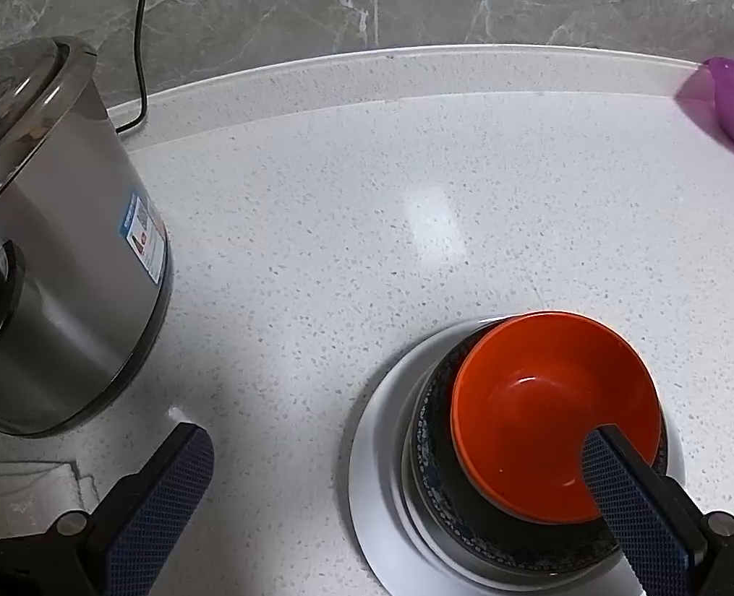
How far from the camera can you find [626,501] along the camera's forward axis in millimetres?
77

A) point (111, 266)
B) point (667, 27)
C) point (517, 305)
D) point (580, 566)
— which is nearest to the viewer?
point (580, 566)

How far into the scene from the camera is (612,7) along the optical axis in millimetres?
402

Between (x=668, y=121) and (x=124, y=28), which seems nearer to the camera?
(x=124, y=28)

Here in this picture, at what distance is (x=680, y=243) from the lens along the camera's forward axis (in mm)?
352

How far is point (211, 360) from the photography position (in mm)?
320

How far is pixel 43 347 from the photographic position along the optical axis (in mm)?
219

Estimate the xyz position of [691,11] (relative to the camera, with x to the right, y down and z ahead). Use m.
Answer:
(0.434, -0.402, 0.393)

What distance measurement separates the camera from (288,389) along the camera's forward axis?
0.31m

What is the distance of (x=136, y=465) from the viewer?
27.7 centimetres

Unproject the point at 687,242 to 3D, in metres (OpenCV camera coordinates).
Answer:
(0.313, -0.057, 0.354)

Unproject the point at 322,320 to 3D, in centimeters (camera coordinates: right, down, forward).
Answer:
(-3.4, 1.7, 33.3)

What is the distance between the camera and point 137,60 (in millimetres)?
368

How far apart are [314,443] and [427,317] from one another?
12.4 cm

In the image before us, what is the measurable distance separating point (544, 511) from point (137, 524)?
18.4 cm

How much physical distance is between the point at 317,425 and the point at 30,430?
22.8cm

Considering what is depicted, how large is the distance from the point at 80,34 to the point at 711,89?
862 millimetres

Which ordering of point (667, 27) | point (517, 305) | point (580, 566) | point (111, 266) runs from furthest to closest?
point (667, 27) > point (517, 305) > point (111, 266) > point (580, 566)

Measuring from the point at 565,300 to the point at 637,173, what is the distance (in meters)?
0.21

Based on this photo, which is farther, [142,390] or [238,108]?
[238,108]

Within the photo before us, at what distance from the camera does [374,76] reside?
0.46m

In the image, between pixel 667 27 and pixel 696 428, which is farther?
pixel 667 27

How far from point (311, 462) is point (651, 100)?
62.7 centimetres
